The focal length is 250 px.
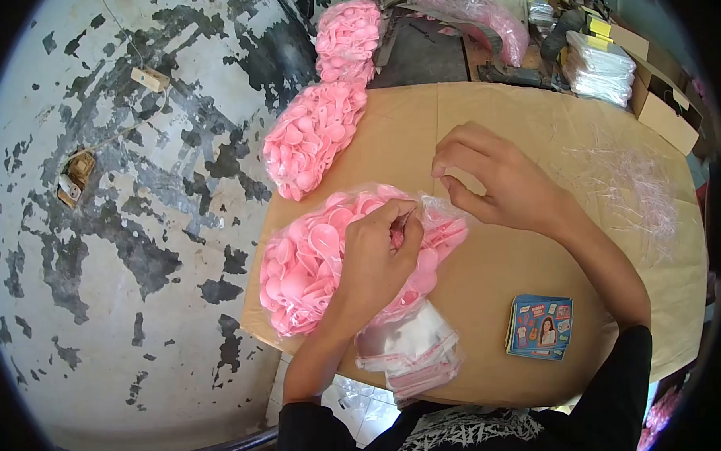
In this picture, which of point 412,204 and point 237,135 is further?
point 237,135

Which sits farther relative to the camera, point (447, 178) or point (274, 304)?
point (274, 304)

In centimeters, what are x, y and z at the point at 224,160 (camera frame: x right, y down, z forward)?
(-55.6, -26.5, 86.3)

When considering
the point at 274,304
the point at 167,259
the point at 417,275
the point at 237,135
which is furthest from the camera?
the point at 237,135

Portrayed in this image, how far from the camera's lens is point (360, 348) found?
322 millimetres

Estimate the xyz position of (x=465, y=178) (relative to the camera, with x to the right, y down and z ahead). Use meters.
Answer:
(0.101, -0.044, 0.217)

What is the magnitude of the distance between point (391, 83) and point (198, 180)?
0.760m

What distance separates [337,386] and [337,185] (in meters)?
1.081

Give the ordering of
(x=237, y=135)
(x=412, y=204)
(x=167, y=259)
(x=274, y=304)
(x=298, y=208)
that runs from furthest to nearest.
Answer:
(x=237, y=135)
(x=167, y=259)
(x=298, y=208)
(x=274, y=304)
(x=412, y=204)

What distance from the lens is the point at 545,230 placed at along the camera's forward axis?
0.176 m

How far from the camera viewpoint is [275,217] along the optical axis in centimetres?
49.1

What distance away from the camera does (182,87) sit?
0.622 m

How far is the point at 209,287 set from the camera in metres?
0.859

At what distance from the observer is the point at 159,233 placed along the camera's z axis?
0.642 metres

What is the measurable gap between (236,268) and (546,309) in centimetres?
109.3

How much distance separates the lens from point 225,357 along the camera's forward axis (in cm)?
91.9

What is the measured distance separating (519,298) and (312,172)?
1.317ft

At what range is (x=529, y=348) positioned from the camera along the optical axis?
0.226 metres

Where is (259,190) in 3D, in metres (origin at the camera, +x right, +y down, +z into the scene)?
(-0.467, -0.158, 1.057)

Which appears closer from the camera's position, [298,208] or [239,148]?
[298,208]

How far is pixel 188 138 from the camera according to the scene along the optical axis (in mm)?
705

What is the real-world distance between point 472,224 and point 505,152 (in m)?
0.142

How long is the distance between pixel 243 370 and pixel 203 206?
2.875 ft
